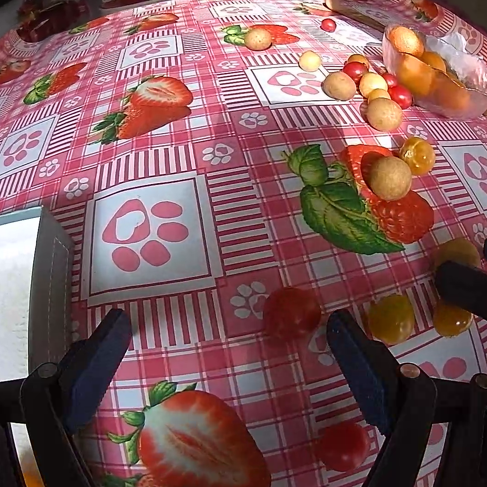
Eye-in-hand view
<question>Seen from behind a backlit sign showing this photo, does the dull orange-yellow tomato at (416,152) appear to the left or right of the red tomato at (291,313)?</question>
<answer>Left</answer>
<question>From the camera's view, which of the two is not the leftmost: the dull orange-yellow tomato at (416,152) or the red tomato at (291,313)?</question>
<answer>The dull orange-yellow tomato</answer>
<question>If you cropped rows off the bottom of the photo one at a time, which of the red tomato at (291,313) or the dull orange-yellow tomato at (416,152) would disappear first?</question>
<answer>The red tomato</answer>
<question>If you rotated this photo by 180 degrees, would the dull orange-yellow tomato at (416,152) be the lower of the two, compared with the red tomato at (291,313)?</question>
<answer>Yes</answer>
